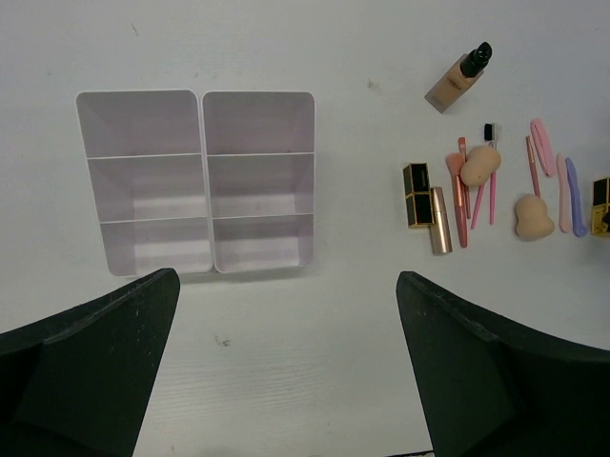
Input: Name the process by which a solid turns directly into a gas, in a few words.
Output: Sublimation
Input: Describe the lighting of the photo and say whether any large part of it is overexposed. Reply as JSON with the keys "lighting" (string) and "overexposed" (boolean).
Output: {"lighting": "dim", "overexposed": false}
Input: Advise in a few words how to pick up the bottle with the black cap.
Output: Grip its body gently and keep it steady.
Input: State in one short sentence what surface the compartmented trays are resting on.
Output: The trays are resting on a pale, whitish surface.
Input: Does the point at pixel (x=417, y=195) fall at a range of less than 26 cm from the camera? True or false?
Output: False.
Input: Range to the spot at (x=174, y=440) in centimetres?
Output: It's 38.5 cm away.
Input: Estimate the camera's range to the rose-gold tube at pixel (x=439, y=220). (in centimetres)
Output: Approximately 43.2 cm.
